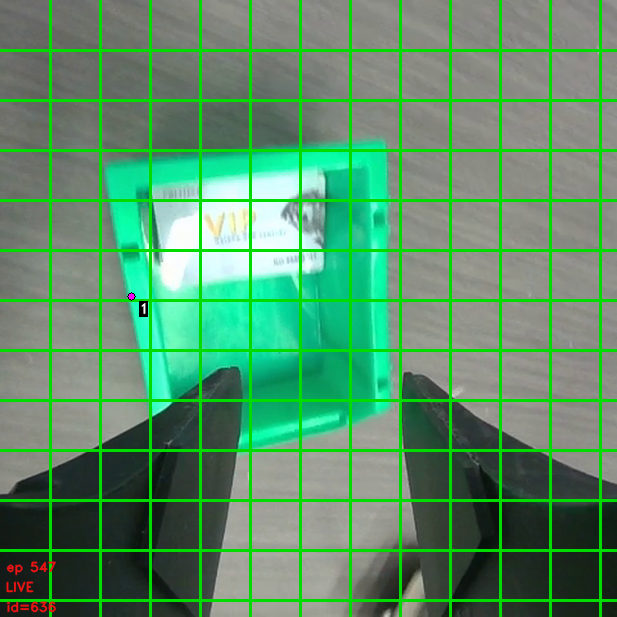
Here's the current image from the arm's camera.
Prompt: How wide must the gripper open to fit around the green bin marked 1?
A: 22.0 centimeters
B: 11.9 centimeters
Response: B

